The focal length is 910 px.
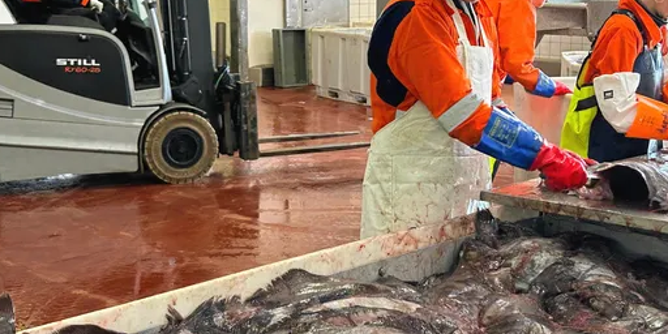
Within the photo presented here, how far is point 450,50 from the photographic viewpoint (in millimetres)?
3163

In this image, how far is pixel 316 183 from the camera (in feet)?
25.4

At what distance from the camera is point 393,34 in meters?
3.18

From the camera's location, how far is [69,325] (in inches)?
89.6

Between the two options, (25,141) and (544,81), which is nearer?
(544,81)

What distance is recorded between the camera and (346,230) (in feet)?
20.5

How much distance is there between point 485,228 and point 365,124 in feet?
24.3

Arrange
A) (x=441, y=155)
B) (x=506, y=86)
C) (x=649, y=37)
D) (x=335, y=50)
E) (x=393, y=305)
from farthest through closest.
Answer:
1. (x=335, y=50)
2. (x=506, y=86)
3. (x=649, y=37)
4. (x=441, y=155)
5. (x=393, y=305)

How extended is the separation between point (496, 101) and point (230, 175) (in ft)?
14.7

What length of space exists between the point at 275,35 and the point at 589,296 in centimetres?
1169

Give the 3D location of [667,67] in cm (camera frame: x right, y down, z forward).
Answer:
(162, -48, 437)

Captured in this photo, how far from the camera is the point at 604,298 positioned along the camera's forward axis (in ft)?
8.75

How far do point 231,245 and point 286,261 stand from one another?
128 inches

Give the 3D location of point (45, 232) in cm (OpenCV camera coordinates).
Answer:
(-196, 44, 627)

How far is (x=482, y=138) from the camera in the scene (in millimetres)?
3149

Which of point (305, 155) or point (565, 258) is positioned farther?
point (305, 155)

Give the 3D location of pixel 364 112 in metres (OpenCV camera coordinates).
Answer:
(0.38, -0.68, 11.36)

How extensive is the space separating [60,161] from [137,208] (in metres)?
0.86

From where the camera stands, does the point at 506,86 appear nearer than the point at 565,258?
No

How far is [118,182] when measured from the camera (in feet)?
25.7

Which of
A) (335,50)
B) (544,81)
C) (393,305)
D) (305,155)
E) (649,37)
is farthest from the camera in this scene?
(335,50)

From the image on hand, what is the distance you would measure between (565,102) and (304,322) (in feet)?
13.9

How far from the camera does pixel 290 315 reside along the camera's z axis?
2469 millimetres
